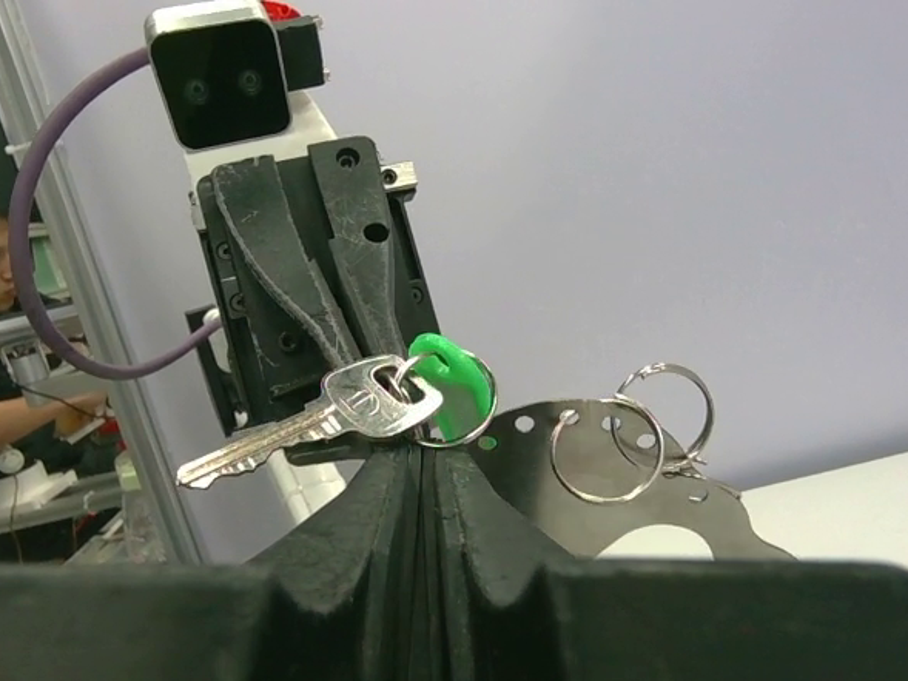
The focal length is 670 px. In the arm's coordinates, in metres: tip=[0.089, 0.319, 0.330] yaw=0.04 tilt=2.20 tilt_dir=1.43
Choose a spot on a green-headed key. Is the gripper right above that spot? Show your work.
Green-headed key: pixel (447, 378)
Where the gripper would land: (420, 450)
Offset right in the image ≈ 0.009 m
Offset up in the image ≈ 0.011 m
Image right, in the arm's axes = (cos(yaw), sin(yaw)) = (cos(0.04), sin(0.04)) = (0.999, 0.040)
Image up, in the arm's axes = (-sin(yaw), cos(yaw)) = (-0.040, 0.999)
Move = offset right × image right + offset up × image up = 0.009 × (0.999, 0.040) + 0.011 × (-0.040, 0.999) = (0.009, 0.011) m
New position = tip + move = (0.089, 0.319) + (0.009, 0.011) = (0.098, 0.330) m
Distance to move = √(0.009² + 0.011²) = 0.014 m
Lined up (within 0.02 m)? 0.014 < 0.02, so yes
